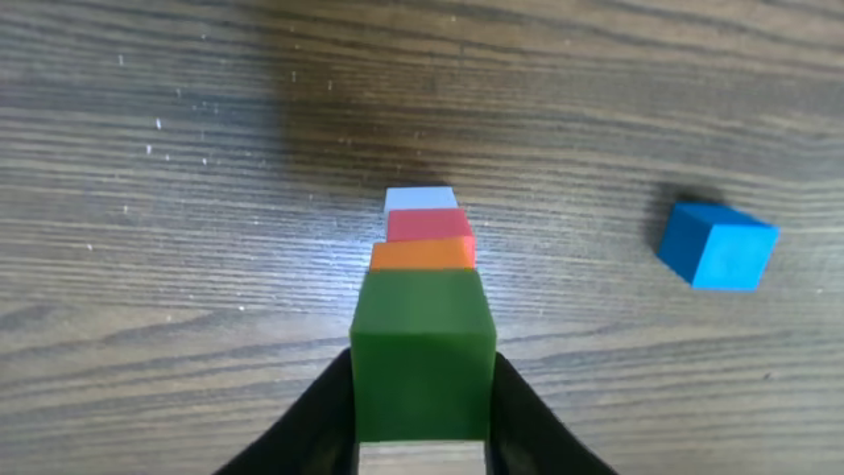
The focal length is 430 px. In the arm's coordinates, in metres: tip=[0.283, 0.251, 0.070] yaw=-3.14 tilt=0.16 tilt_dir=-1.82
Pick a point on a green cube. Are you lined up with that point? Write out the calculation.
Green cube: at (422, 350)
Going straight down, the gripper lands at: (421, 374)
Error right in the picture ≈ 0.000 m
Error up in the picture ≈ 0.017 m
Picture right, in the arm's axes = (cos(yaw), sin(yaw)) = (cos(-3.14), sin(-3.14)) = (-1.000, -0.002)
Picture up, in the arm's axes = (-sin(yaw), cos(yaw)) = (0.002, -1.000)
Move = error right * picture right + error up * picture up = 0.000 * (-1.000, -0.002) + 0.017 * (0.002, -1.000) = (0.000, -0.017) m
Goal = tip + move = (0.283, 0.251) + (0.000, -0.017) = (0.283, 0.234) m
Distance to move = sqrt(0.000^2 + (-0.017)^2) = 0.017 m
Lined up (within 0.02 m)? 0.017 < 0.02, so yes
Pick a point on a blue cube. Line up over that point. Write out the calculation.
Blue cube: at (719, 246)
Going straight down, the gripper lands at: (421, 374)
Error right in the picture ≈ 0.112 m
Error up in the picture ≈ 0.010 m
Picture right, in the arm's axes = (cos(yaw), sin(yaw)) = (cos(-3.14), sin(-3.14)) = (-1.000, -0.002)
Picture up, in the arm's axes = (-sin(yaw), cos(yaw)) = (0.002, -1.000)
Move = error right * picture right + error up * picture up = 0.112 * (-1.000, -0.002) + 0.010 * (0.002, -1.000) = (-0.112, -0.010) m
Goal = tip + move = (0.283, 0.251) + (-0.112, -0.010) = (0.171, 0.241) m
Distance to move = sqrt((-0.112)^2 + (-0.010)^2) = 0.112 m
Lined up to begin with (within 0.02 m)? 0.112 >= 0.02, so no
